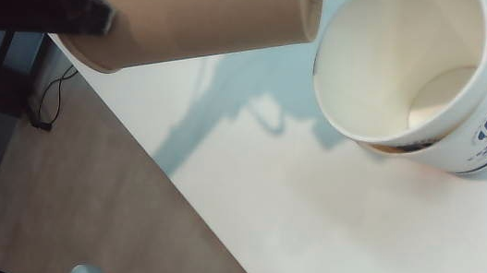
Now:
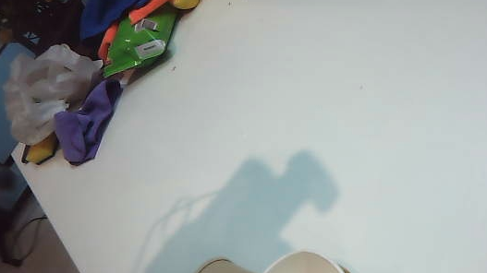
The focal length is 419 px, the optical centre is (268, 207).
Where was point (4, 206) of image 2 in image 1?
[21, 70]
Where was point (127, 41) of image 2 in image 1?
out of view
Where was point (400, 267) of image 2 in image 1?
out of view
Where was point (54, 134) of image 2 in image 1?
out of view
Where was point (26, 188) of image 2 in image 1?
[40, 49]
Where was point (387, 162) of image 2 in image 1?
out of view
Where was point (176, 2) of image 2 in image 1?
out of view
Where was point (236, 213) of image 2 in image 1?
hidden
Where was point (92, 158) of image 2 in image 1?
out of view
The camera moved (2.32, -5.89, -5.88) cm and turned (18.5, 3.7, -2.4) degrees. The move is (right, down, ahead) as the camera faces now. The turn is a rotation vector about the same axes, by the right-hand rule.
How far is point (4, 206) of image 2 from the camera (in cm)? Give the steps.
Match in image 1: (21, 70)
Lens distortion: small
Without the rotation = (21, 70) rotated by (-18.5, -3.7, 2.4) degrees = (1, 197)
Disparity in y = 197 − 206 = -9 px, too small to triangulate
Depth ≈ 294.8 cm
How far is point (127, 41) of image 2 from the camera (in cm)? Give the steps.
Match in image 1: out of view, so can't triangulate
Depth ≈ 74.6 cm
